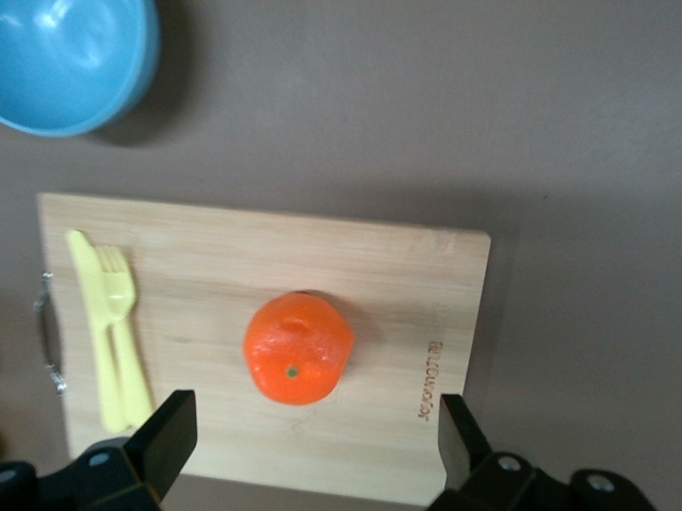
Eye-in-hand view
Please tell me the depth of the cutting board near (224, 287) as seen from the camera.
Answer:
approximately 31.3 centimeters
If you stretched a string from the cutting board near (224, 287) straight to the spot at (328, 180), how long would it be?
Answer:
approximately 11.3 centimeters
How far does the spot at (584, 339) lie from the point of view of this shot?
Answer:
approximately 31.6 centimeters
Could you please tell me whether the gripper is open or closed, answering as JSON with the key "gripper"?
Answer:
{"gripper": "open"}
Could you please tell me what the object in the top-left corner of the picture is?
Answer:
A blue bowl
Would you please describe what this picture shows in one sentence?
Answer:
A robot gripper is positioned over a wooden cutting board holding a round orange fruit and a pale yellow knife and fork, with a blue bowl nearby on a grey surface.
